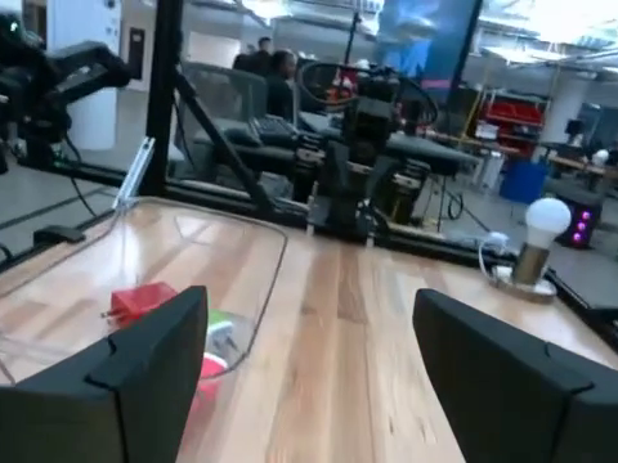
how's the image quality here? it's brightly lit but a bit soft and blurry, with the ceiling lights washed out.
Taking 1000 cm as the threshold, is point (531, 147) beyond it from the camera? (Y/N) N.
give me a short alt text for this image robot gripper over a wooden table in a workshop
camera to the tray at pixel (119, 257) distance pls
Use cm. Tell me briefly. 51.6 cm or so.
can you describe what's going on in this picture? it's a view over a wooden tabletop from between two dark gripper fingers, with a clear container holding some red and green items on the left and a lamp with a round white bulb on the right. black robotic equipment and a dark frame stand along the far edge of the table. behind that is a busy workspace with people, chairs and shelves.
